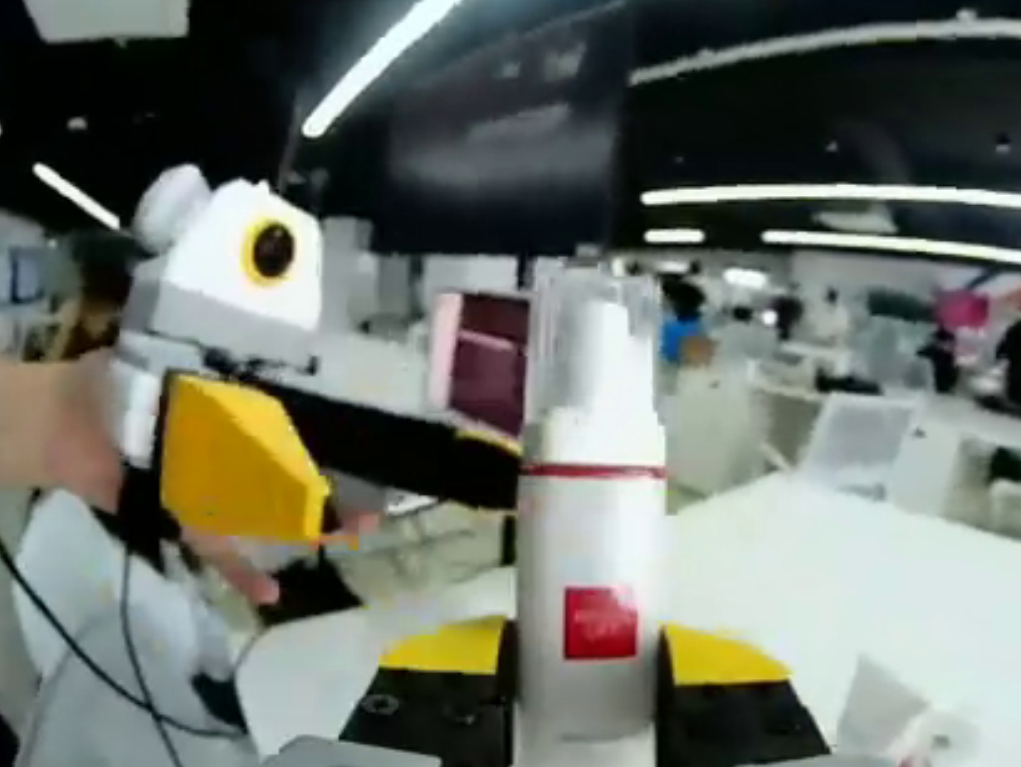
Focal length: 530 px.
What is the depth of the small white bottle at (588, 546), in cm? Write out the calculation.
Actual size: about 2.9 cm
Edge pixels: (519, 546), (663, 546)
Apparent size = 663 - 519 = 144 px
Distance from the camera = focal length * actual size / apparent size = 530 * 2.9 / 144 = 10.7 cm
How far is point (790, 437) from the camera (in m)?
2.598
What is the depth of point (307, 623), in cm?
50.5
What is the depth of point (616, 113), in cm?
56.1
